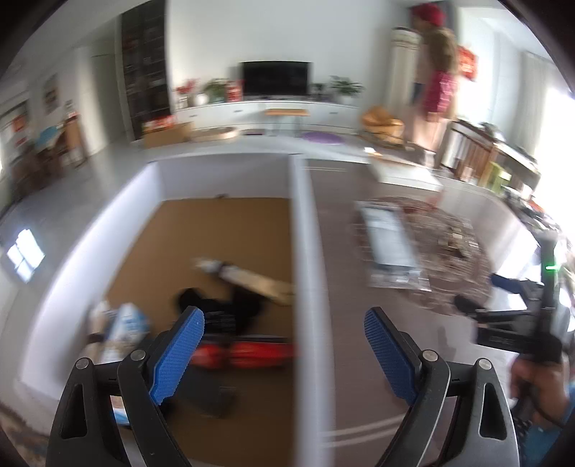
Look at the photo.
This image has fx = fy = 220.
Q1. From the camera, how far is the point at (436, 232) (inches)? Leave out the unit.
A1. 15.6

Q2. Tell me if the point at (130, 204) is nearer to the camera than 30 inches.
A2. Yes

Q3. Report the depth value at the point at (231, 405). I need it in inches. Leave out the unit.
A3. 7.2

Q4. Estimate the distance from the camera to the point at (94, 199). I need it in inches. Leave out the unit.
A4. 64.4

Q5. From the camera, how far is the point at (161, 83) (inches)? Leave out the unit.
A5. 83.6

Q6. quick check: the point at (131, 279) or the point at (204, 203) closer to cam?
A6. point at (131, 279)

